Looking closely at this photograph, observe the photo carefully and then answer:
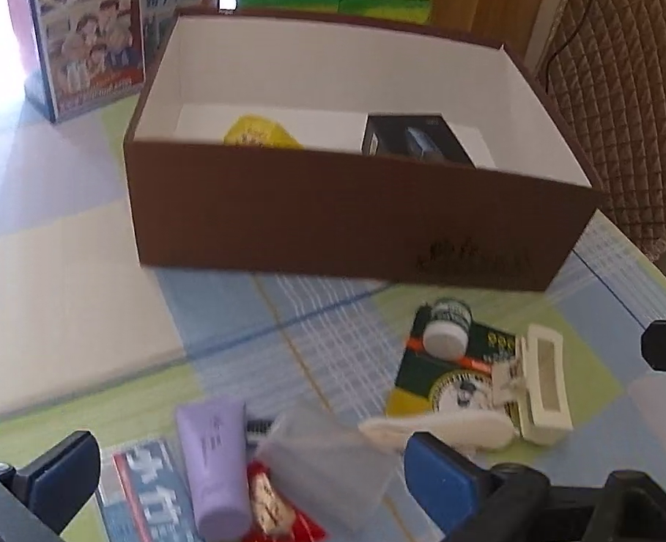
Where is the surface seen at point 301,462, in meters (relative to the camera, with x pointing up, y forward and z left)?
(-0.103, 0.282, 0.015)

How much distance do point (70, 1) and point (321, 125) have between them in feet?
0.951

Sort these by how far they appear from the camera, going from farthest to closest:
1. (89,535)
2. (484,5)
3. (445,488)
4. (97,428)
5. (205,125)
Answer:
(484,5) > (205,125) > (97,428) > (89,535) > (445,488)

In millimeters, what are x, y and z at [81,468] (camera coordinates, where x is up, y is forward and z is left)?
(-50, 121, 63)

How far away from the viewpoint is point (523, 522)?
81 millimetres

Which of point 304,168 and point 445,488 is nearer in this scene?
point 445,488

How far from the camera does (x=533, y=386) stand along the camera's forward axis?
354 millimetres

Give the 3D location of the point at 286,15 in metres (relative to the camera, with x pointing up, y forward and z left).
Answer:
(0.256, 0.504, 0.039)

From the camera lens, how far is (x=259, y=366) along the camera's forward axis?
369mm

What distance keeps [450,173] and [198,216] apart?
174mm

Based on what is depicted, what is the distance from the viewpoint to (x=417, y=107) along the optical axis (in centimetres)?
59.1

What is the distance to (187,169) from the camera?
1.109ft

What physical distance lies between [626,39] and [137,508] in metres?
1.007

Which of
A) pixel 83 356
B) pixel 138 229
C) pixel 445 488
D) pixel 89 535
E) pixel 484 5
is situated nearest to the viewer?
pixel 445 488

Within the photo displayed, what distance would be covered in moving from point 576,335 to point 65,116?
21.63 inches

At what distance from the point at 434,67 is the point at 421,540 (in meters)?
0.460

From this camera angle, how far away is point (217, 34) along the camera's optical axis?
508 millimetres

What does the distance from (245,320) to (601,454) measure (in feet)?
0.934

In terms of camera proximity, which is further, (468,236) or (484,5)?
(484,5)

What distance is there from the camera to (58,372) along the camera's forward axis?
0.334 m

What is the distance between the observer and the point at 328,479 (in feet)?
0.928

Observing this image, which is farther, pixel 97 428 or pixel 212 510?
pixel 97 428

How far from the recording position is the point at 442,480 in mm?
118
